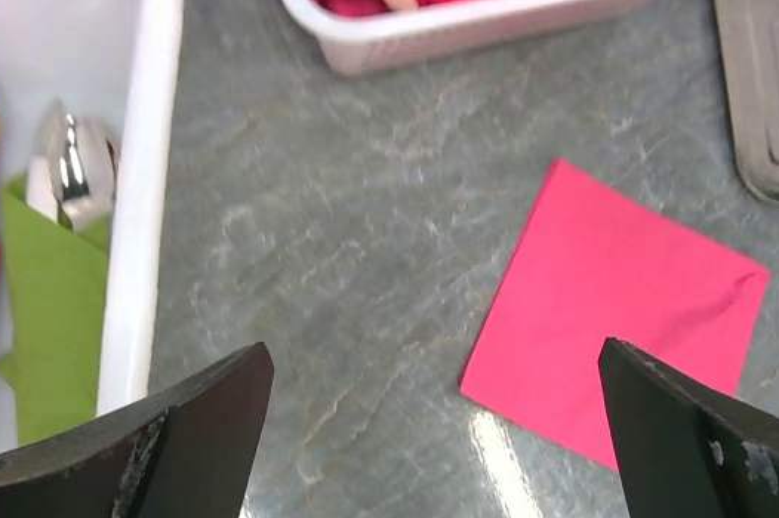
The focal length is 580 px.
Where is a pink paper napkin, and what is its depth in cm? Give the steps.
Position in the image: (602, 268)
Opposite edges: (505, 276), (736, 384)
Size in the image = √((736 − 505)² + (384 − 276)²) = 255 px
Physical size ≈ 19.9 cm
Depth = focal length × physical size / size in the image = 580 × 19.9 / 255 = 45.3 cm
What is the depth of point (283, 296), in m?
0.386
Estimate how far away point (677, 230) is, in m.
0.465
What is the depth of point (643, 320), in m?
0.438
